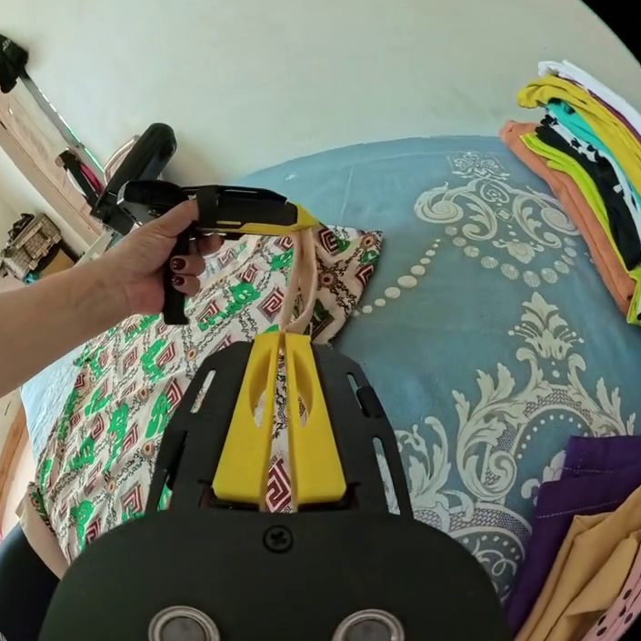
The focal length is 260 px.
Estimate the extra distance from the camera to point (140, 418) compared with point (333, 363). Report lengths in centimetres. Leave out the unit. 11.8
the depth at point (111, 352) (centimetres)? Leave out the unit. 32.5
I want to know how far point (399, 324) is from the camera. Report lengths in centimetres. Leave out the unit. 19.8
